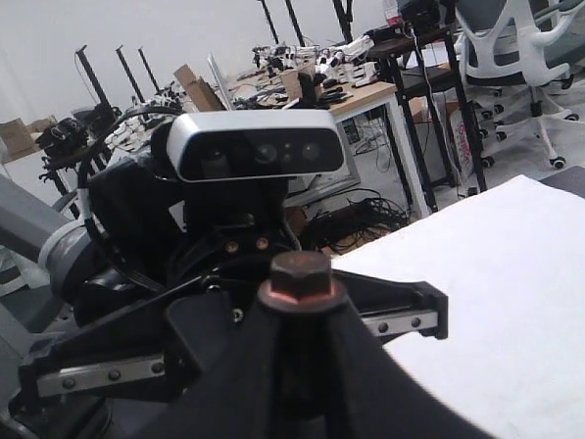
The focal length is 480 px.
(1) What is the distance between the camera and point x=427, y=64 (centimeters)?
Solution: Point x=427, y=64 sits about 220.6 cm away.
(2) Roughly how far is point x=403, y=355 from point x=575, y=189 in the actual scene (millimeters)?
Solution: Around 395 mm, point to point.
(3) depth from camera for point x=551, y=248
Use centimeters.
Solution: Roughly 59.9 cm.
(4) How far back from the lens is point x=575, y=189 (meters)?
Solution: Around 0.705 m.
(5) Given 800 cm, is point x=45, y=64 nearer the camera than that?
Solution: yes
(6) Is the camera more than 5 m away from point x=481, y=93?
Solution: no
